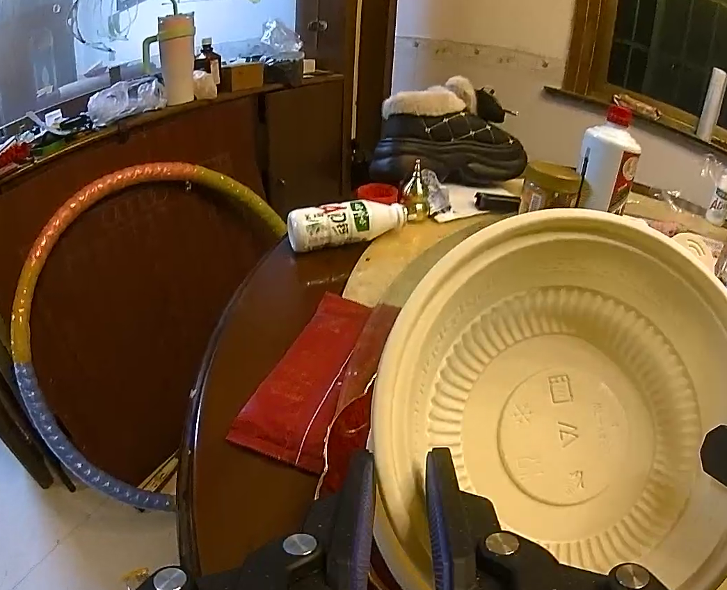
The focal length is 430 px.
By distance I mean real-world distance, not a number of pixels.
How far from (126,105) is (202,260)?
474mm

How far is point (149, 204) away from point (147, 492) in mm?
698

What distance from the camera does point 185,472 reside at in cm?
26.4

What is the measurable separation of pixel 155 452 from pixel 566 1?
2098 millimetres

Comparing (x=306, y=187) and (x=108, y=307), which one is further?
(x=306, y=187)

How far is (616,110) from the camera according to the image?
43.0 cm

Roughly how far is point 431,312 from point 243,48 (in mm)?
1387

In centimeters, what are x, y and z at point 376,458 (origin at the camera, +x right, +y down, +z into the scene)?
(0.3, 4.3, 10.9)

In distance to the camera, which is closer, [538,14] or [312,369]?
[312,369]

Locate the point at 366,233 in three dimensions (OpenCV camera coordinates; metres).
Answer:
(0.003, -0.072, 0.503)

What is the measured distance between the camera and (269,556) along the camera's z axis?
0.069 metres

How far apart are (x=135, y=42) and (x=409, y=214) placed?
3.192 ft

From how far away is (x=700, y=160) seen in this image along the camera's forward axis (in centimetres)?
120.6

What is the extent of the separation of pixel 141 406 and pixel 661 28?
2.257m

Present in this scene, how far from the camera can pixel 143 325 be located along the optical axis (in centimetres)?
100.8

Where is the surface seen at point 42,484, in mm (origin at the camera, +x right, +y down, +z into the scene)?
(-980, 515, 925)

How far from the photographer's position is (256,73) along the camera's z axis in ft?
3.791

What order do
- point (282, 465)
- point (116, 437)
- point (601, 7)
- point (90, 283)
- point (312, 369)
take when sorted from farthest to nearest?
point (601, 7) > point (116, 437) > point (90, 283) > point (312, 369) > point (282, 465)

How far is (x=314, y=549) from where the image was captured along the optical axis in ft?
0.233

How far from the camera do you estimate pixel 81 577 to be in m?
0.751

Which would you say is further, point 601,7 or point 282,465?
point 601,7

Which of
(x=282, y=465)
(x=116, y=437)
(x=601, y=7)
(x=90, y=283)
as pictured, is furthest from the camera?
(x=601, y=7)

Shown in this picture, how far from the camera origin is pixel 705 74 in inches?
44.87
